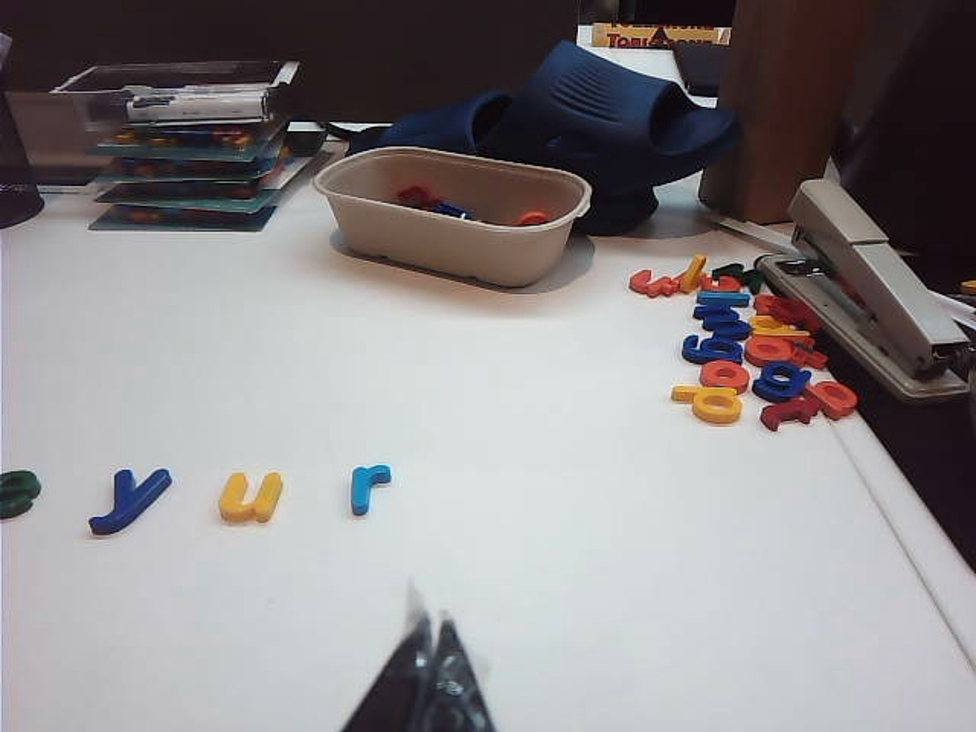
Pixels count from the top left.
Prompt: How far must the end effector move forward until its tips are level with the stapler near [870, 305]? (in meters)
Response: Roughly 0.283 m.

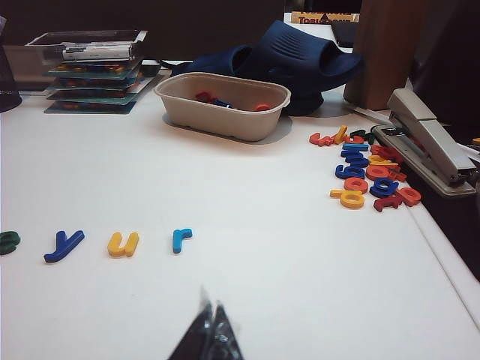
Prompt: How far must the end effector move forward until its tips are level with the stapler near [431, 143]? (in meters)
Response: Roughly 0.281 m.

